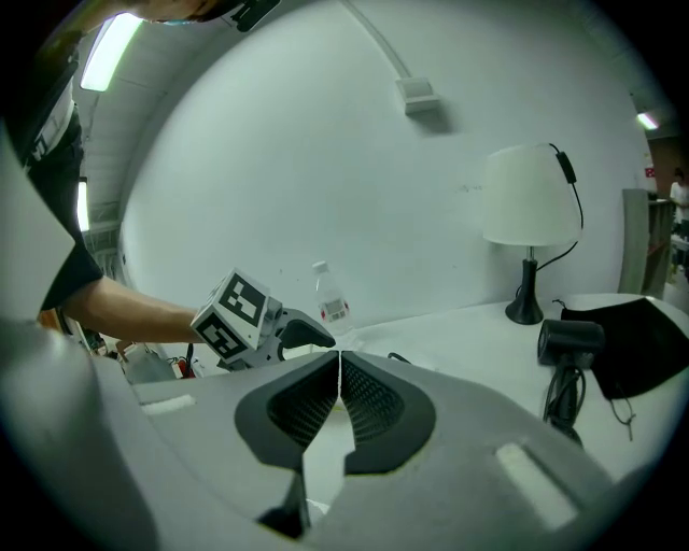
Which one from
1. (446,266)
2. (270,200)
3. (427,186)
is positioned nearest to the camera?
(427,186)

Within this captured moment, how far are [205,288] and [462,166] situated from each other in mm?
1065

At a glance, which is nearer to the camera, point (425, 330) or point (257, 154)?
point (425, 330)

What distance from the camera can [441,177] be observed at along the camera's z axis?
12.56 inches

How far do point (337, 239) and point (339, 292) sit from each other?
0.161 metres

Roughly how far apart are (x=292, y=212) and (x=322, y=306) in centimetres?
28.4

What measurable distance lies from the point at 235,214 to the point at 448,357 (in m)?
0.716

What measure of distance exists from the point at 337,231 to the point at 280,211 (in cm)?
18.4

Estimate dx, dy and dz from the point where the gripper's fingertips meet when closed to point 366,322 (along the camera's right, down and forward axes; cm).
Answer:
(7.6, 9.2, 36.4)

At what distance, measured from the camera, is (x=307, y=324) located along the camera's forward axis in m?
0.257

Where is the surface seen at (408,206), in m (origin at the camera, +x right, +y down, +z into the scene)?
(0.156, -0.162, 0.360)

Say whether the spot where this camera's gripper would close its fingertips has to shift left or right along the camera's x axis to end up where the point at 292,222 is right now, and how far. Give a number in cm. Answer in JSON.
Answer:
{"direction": "left", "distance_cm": 13.9}

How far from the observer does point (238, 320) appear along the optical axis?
0.472 feet

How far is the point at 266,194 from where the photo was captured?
17.16 inches

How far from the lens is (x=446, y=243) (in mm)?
360

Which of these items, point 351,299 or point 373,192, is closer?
point 373,192

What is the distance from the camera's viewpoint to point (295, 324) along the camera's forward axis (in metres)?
0.249

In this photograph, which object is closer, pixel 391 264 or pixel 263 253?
pixel 391 264

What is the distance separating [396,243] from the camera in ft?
1.286

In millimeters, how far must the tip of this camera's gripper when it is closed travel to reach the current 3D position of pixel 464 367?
276

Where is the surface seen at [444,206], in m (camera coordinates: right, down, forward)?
(0.241, -0.162, 0.338)

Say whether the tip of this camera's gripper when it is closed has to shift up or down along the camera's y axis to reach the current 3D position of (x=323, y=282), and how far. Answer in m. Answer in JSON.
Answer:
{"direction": "up", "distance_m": 0.035}

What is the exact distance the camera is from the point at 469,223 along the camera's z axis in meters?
0.330

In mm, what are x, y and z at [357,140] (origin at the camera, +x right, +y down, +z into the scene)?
(36, -333, 339)

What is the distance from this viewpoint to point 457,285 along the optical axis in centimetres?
37.7

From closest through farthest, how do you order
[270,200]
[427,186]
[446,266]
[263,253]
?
[427,186], [446,266], [270,200], [263,253]

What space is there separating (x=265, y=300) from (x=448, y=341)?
35.9 centimetres
